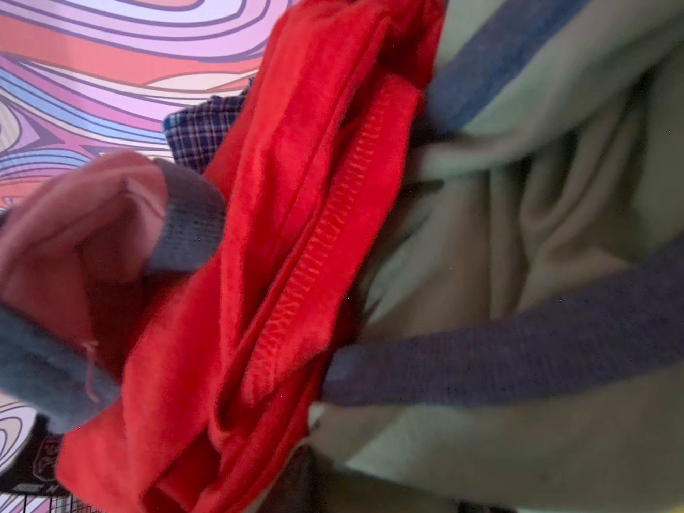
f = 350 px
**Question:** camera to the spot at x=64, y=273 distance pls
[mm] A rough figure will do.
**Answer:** ~105 millimetres

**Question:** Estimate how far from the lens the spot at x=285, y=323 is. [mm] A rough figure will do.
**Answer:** ~92 millimetres

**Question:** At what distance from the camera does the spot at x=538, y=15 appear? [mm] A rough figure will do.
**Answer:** ~73 millimetres

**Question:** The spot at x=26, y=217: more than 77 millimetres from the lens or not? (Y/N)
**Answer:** Y

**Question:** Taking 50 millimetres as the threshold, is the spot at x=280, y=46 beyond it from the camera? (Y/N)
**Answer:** Y

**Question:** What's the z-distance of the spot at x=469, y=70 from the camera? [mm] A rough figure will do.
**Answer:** ~86 millimetres

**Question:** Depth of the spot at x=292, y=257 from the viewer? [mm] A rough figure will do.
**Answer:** ~94 millimetres

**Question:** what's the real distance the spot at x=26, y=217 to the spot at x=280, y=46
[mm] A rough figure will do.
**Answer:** ~80 millimetres

